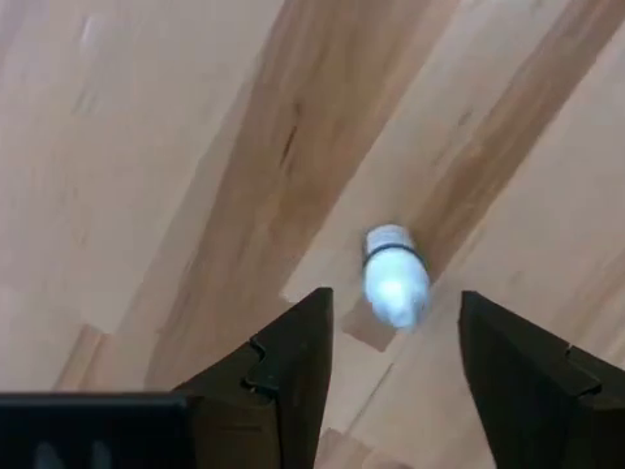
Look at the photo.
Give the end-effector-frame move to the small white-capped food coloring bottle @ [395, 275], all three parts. left: 0.003 metres; up: 0.010 metres; forward: 0.002 metres
